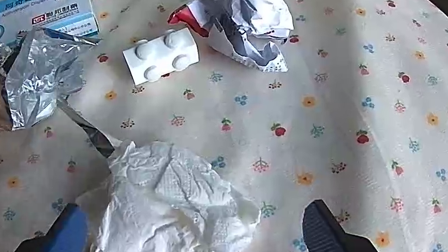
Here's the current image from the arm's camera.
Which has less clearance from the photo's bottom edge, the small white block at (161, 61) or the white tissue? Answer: the white tissue
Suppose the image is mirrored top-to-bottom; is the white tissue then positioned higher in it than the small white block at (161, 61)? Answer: yes
